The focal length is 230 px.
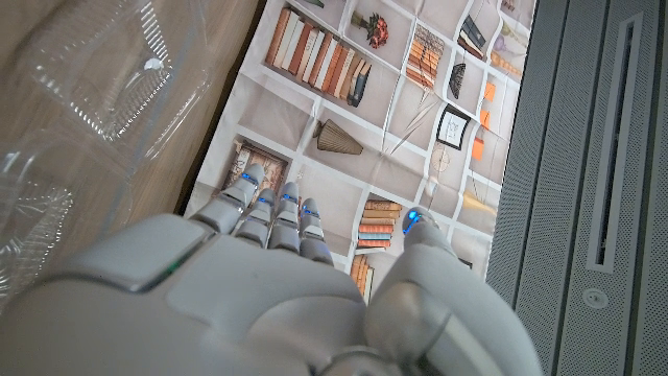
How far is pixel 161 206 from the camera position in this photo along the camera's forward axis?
0.42 m

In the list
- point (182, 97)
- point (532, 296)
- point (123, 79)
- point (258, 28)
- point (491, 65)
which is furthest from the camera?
point (532, 296)

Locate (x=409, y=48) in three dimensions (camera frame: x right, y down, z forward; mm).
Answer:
(234, -391, 675)

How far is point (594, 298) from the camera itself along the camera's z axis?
96.5 centimetres

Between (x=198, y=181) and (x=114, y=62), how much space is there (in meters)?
0.31

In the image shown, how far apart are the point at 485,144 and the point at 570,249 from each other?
0.80m

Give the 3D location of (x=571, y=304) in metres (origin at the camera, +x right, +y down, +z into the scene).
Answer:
(1.064, 0.450, 1.018)

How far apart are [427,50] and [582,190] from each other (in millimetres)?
1074

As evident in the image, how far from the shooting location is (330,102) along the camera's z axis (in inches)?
23.34

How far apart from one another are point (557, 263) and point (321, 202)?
1257 millimetres

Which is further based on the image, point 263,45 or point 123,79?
point 263,45

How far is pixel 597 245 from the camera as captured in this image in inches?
39.49

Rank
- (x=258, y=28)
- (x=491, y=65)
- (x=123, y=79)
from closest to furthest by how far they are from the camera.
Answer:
(x=123, y=79) < (x=258, y=28) < (x=491, y=65)

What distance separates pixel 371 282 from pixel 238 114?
0.49m

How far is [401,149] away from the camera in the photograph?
0.65 meters

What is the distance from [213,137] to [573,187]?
1.60m

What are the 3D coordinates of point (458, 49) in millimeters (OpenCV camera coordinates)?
(412, -424, 738)

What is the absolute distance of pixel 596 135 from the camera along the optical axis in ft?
3.70

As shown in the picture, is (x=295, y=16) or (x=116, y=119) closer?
(x=116, y=119)

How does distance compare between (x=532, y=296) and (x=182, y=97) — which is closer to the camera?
(x=182, y=97)

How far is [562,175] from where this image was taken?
3.938ft

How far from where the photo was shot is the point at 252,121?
0.54 m

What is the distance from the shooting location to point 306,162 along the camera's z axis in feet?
1.91
